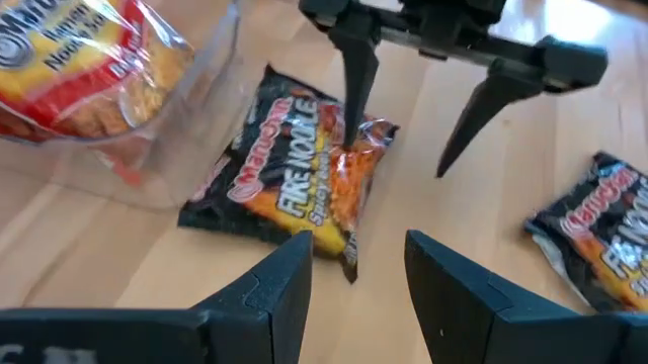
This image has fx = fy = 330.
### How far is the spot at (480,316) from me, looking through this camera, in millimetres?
62

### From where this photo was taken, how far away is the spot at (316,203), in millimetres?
219

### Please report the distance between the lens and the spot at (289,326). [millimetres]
71

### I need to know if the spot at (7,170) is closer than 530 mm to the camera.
Yes

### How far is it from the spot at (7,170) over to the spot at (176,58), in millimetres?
147

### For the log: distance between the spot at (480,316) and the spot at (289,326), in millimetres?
39

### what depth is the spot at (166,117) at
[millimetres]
258

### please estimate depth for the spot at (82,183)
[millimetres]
239

